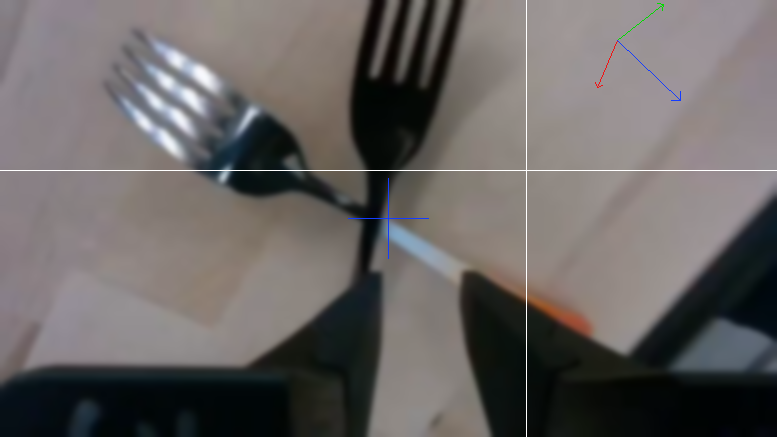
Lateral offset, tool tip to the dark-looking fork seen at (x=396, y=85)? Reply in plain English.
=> For the fingers to line up with the dark-looking fork seen at (x=396, y=85), the hand should shift 0.9 cm left.
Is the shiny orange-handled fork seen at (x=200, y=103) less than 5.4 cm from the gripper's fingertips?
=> no
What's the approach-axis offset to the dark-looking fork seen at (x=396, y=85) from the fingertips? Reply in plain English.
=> The forward offset of the dark-looking fork seen at (x=396, y=85) from the gripper's fingertips along the tool axis is 1.5 cm.
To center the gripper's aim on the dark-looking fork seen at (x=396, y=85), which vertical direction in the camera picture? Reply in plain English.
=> To point right at the dark-looking fork seen at (x=396, y=85), the image-frame shift for the gripper is up.
